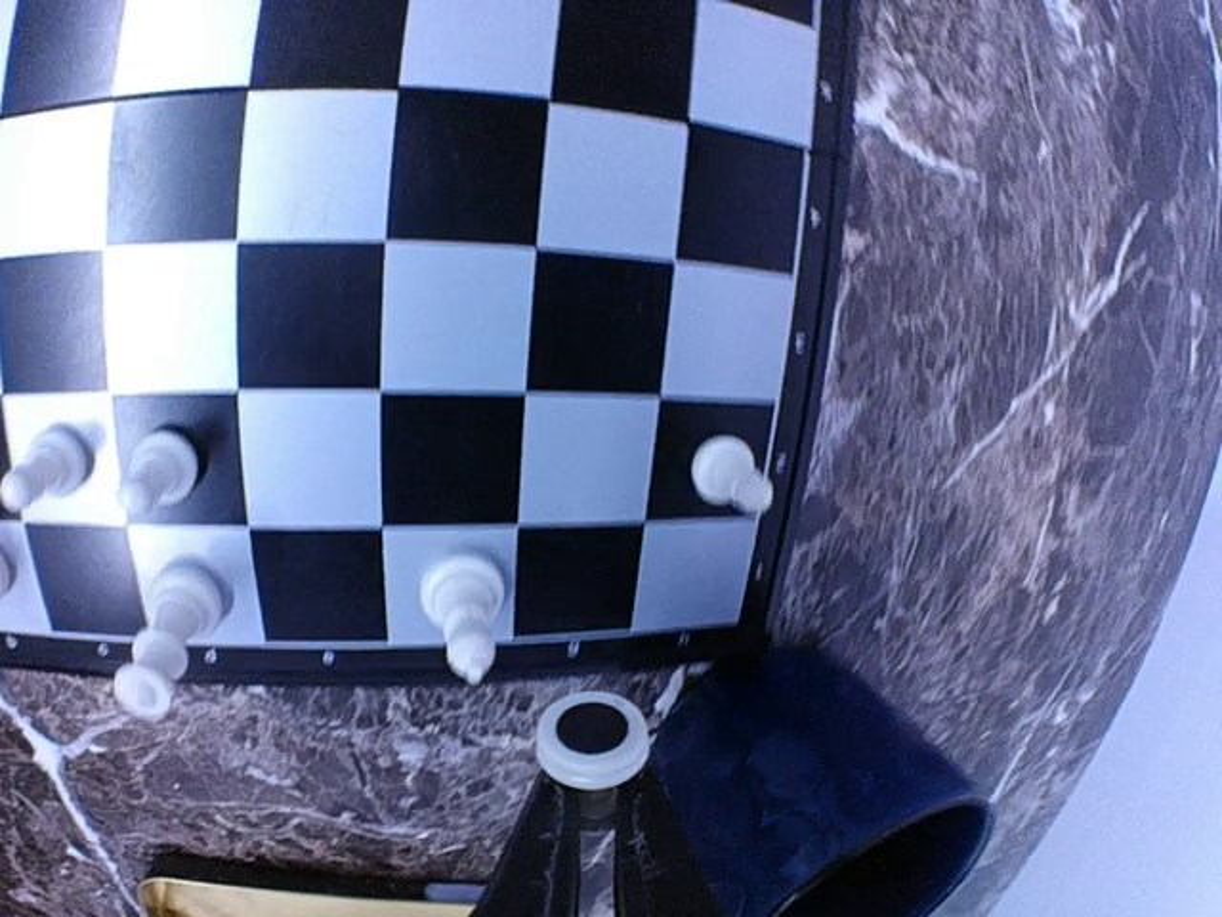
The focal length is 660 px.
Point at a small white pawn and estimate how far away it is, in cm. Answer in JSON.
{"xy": [728, 476], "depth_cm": 15.5}
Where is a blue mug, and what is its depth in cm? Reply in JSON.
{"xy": [816, 803], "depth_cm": 14.2}
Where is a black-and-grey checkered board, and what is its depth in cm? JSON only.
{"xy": [447, 262], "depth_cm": 12.9}
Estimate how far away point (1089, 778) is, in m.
0.37
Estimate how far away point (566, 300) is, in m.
0.14
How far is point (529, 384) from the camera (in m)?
0.14
